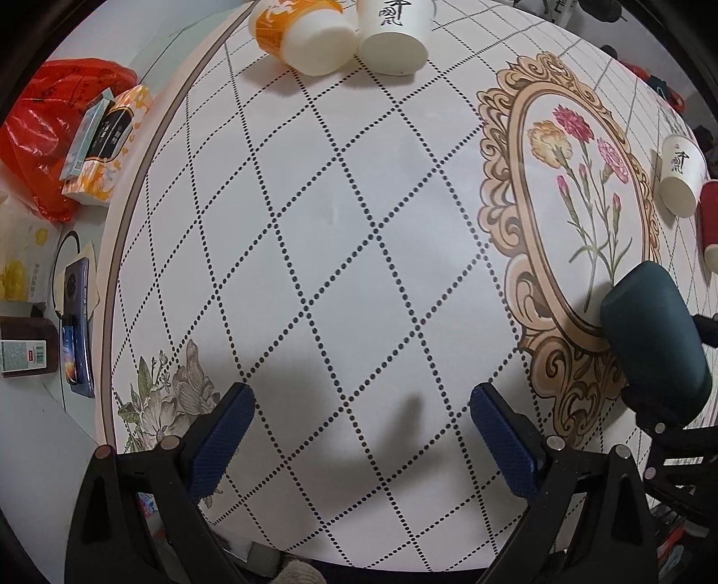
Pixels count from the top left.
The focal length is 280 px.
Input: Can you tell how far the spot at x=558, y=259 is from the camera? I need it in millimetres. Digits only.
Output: 240
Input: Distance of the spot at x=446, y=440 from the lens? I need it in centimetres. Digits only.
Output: 24.0
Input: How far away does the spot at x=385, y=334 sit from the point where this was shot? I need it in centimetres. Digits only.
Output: 25.2
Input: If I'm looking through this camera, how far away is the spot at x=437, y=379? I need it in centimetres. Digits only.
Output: 24.6
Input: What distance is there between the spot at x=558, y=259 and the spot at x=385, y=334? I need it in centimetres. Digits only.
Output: 20.5
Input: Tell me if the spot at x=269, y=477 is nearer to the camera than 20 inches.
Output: yes
